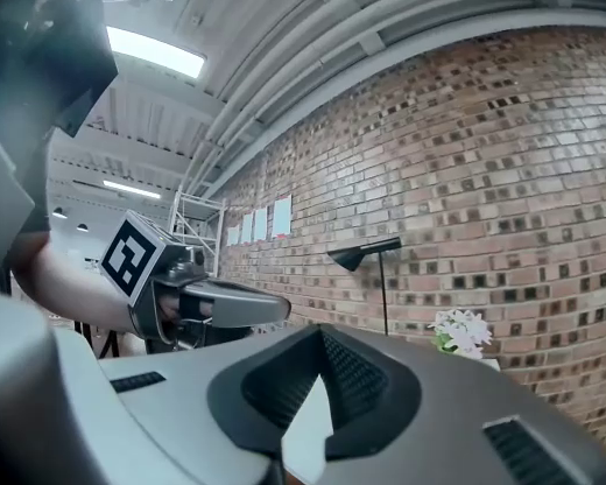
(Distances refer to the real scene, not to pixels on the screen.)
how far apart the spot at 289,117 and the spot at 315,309 66 in
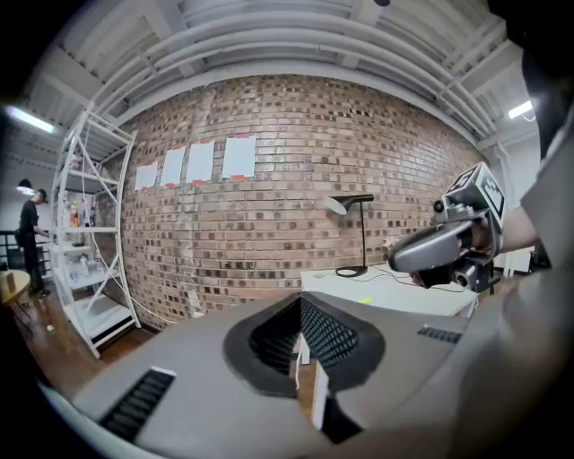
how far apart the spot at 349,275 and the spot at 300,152 31 in
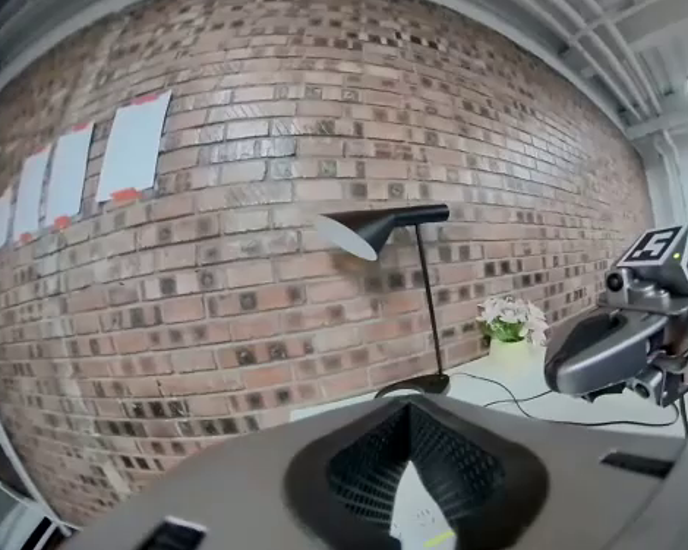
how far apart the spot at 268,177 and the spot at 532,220 35 in
